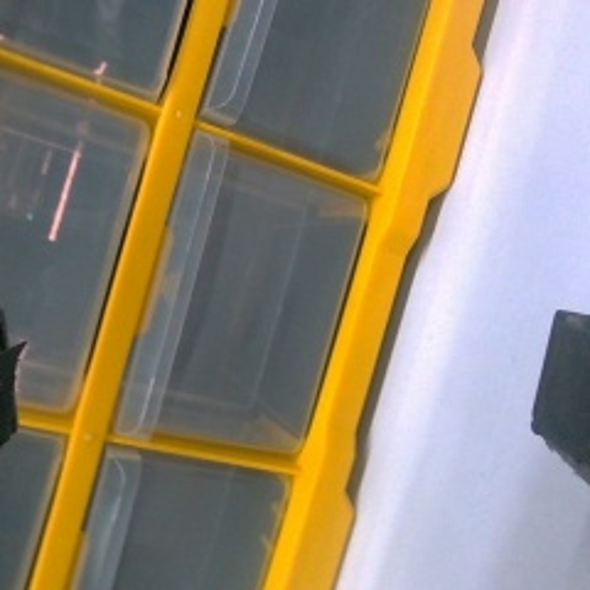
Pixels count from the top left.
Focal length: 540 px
[INFO] the organizer at (232, 347) end-to-end length: 11.1 centimeters
[INFO] the organizer at (232, 347) camera range: 21.4 centimeters
[INFO] the organizer at (232, 347) → the yellow divider at (446, 74) length: 13.9 centimeters
